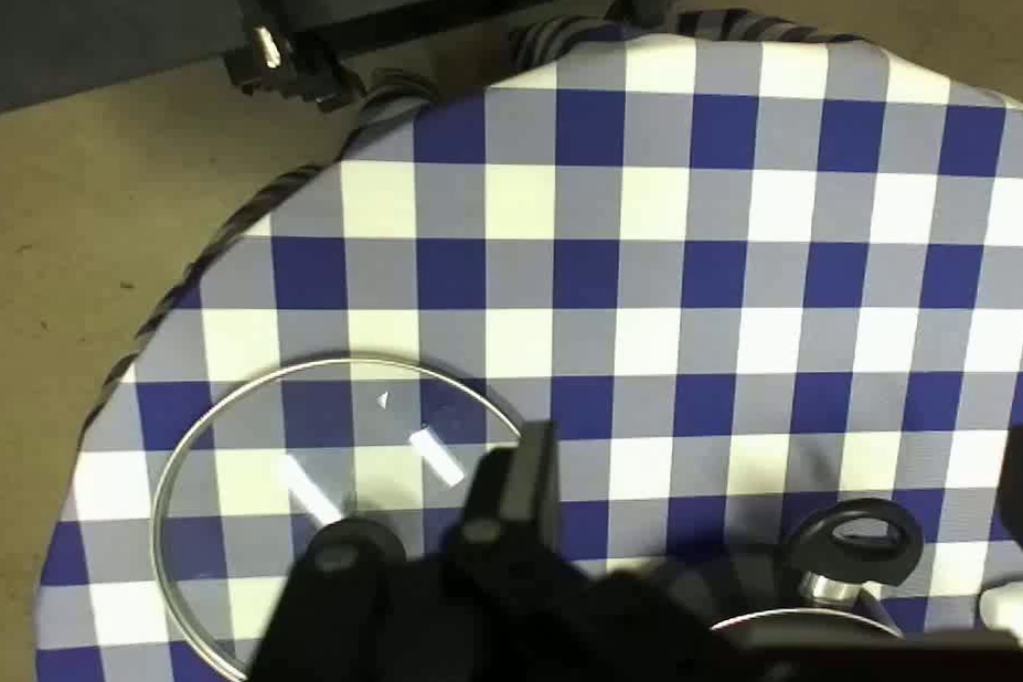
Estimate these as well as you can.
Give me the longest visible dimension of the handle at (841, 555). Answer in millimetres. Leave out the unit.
77

